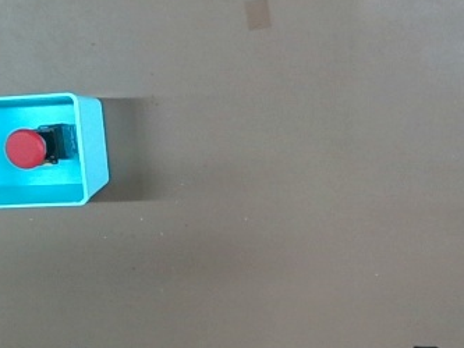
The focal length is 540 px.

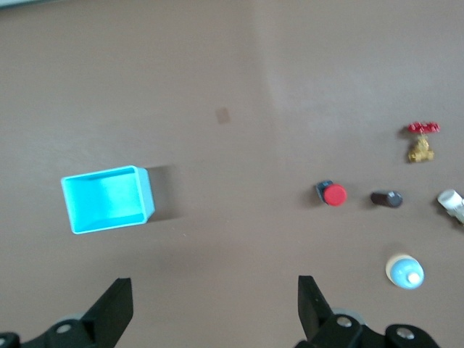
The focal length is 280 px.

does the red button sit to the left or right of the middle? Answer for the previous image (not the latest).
left
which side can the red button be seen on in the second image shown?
right
